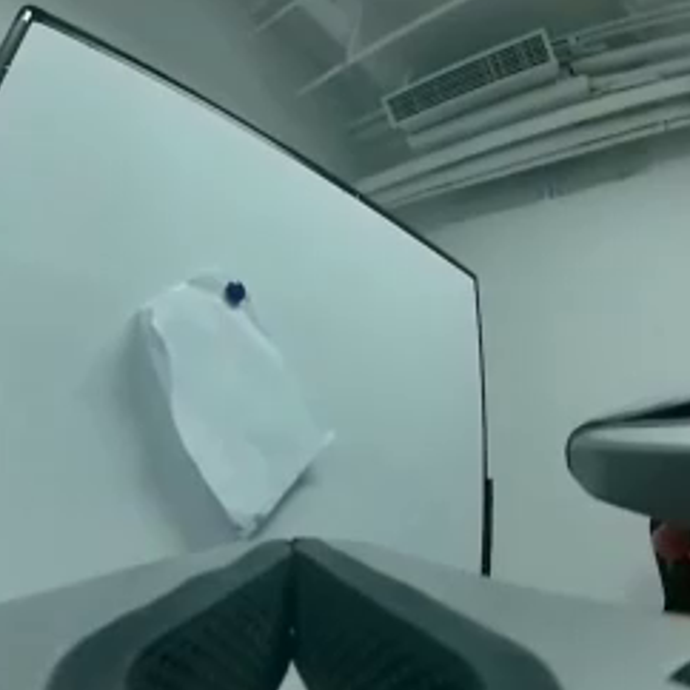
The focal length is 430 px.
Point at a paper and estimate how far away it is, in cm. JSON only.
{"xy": [246, 429], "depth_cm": 51.8}
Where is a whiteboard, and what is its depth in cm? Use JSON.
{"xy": [32, 466], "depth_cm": 36.3}
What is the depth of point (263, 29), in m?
2.117
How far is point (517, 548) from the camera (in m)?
1.779
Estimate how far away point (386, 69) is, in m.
2.267
